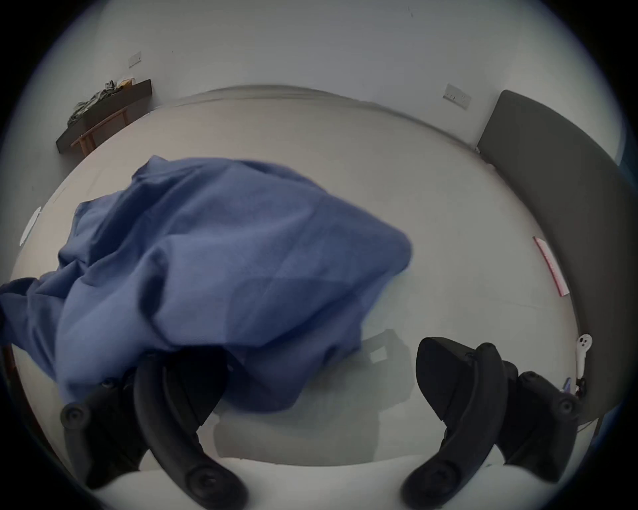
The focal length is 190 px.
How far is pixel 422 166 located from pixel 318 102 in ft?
1.405

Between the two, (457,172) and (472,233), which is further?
(457,172)

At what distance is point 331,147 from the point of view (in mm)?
278

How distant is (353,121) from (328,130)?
0.441 feet

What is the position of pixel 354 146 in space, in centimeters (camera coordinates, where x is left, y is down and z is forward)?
(-6.4, -19.4, 29.8)

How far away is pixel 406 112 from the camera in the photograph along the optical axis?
0.760 metres

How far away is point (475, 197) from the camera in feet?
0.981

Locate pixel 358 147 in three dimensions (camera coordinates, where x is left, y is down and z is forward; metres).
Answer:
(-0.070, -0.192, 0.296)

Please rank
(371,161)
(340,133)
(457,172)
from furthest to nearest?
(457,172), (340,133), (371,161)

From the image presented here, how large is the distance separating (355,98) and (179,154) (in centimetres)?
84.1

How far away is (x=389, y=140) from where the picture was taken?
361mm

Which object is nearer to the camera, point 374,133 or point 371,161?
point 371,161

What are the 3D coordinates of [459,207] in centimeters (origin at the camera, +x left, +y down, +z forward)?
(-23.6, -8.1, 25.2)

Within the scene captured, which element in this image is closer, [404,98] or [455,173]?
[455,173]

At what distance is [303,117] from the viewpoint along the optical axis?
1.192 feet

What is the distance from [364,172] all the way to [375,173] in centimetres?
2.0

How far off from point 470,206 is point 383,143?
0.699ft

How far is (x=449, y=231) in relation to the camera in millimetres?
206

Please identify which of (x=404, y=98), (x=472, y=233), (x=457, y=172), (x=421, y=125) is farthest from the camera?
(x=404, y=98)

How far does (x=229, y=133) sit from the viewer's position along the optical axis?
27.6 centimetres

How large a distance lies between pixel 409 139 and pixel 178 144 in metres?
0.539

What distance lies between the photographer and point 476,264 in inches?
7.19

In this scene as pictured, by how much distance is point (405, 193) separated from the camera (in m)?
0.235
